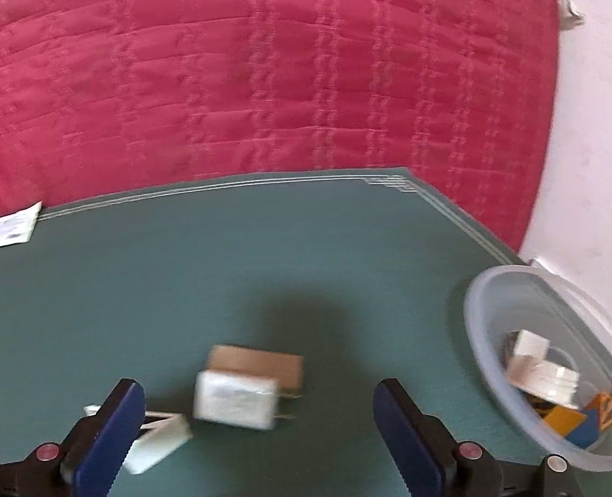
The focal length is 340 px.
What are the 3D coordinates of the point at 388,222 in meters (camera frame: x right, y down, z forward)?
(0.106, -0.034, 0.422)

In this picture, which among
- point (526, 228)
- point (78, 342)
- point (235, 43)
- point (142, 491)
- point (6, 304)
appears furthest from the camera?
point (526, 228)

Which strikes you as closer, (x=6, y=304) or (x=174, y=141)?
(x=6, y=304)

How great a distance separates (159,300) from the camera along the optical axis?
26.7cm

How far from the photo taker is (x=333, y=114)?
20.71 inches

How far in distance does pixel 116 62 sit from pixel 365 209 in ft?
1.35

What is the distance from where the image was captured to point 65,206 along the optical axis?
418 mm

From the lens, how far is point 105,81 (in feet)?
1.24

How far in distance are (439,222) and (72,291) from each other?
0.45m

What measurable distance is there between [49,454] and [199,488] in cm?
12.0

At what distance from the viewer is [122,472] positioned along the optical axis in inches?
5.38

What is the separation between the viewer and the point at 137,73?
0.39 meters

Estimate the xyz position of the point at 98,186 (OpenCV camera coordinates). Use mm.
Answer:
(-315, -105, 441)

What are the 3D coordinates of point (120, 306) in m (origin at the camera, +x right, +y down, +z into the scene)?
(-0.160, 0.048, 0.255)

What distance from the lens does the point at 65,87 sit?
35.4 centimetres

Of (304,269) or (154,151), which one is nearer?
(304,269)

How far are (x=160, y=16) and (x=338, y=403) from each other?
0.52 m

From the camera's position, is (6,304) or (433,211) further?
(433,211)

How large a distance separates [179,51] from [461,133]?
542mm

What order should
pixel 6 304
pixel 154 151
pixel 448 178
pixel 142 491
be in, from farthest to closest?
pixel 448 178
pixel 154 151
pixel 6 304
pixel 142 491

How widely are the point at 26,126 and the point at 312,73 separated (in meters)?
0.45

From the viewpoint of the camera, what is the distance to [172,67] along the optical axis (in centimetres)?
40.7

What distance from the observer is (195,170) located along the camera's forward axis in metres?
0.49
